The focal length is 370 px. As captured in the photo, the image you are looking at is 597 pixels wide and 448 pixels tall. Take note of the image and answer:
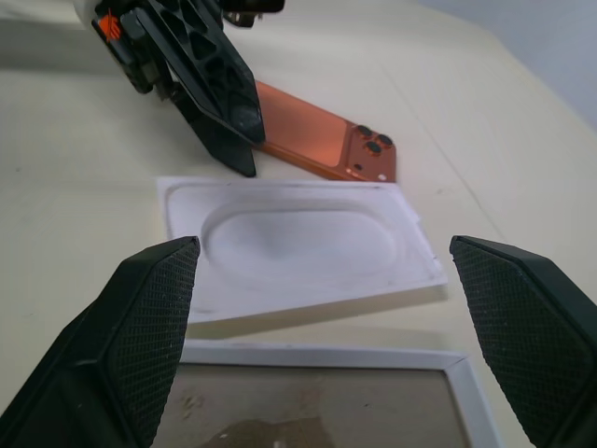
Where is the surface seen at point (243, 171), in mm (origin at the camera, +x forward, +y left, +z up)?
(231, 31, 33)

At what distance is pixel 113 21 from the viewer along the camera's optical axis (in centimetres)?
16.4

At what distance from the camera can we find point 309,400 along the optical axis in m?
0.160

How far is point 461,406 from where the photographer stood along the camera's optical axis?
17.9 cm

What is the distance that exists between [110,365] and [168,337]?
0.067 ft

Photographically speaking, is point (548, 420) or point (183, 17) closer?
point (548, 420)

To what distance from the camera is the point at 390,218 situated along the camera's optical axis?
0.254 m

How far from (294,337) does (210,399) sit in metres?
0.047

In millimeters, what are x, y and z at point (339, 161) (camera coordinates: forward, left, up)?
(270, -33, 46)

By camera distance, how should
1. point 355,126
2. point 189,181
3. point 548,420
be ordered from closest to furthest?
1. point 548,420
2. point 189,181
3. point 355,126

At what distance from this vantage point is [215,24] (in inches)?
6.24

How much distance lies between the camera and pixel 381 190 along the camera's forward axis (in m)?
0.271

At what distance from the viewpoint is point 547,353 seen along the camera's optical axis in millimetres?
65

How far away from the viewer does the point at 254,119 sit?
0.594 feet

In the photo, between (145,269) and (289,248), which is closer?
(145,269)

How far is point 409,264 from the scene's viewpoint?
230 millimetres

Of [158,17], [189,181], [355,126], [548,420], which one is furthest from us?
[355,126]

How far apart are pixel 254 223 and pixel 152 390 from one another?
146 mm

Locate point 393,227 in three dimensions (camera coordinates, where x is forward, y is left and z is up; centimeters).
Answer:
(24.8, -6.7, -0.2)

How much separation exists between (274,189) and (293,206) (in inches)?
0.67

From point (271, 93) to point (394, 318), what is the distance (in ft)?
0.649

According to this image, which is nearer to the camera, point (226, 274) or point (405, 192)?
point (226, 274)

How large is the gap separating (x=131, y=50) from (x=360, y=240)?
16.1cm
